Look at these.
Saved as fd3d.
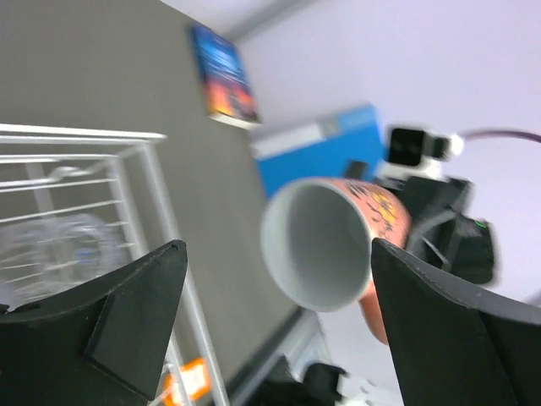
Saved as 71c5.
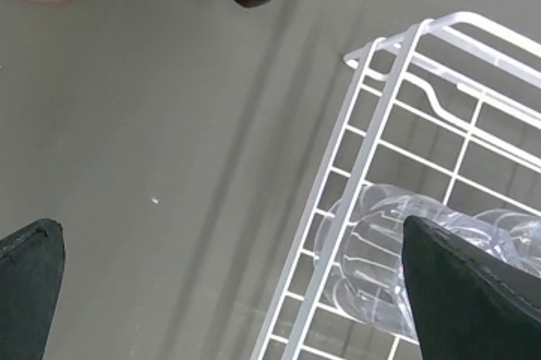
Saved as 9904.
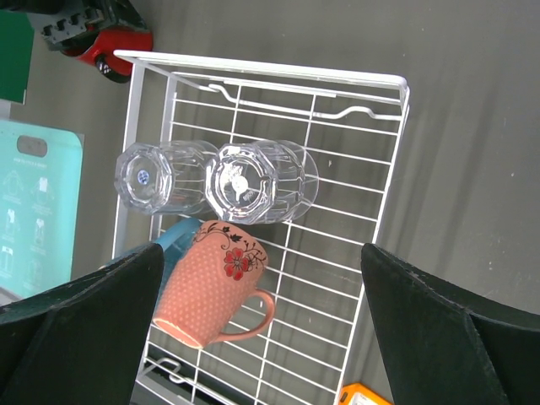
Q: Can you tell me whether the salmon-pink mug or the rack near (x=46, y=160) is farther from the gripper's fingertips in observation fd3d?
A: the rack
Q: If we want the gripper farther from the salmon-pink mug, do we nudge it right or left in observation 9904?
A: right
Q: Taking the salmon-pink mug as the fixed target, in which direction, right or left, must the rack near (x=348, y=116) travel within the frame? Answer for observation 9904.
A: left
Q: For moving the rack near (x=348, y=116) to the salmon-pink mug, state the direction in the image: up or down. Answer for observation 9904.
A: down
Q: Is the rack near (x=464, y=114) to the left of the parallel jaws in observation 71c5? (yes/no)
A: no
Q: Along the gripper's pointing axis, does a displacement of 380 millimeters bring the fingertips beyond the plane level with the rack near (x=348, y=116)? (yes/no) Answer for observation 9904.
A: yes
